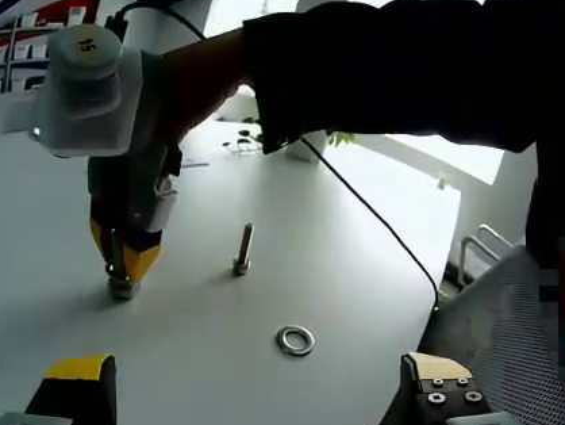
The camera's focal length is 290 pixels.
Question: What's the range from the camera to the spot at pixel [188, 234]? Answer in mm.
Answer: The spot at pixel [188, 234] sits about 369 mm away.

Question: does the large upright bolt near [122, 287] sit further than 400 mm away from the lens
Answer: Nope.

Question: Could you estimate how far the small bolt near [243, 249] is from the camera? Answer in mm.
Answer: About 316 mm from the camera.

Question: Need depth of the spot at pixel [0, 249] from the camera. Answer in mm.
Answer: I'd say 211 mm.

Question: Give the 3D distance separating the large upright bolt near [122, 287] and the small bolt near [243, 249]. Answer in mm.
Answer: Close to 139 mm.

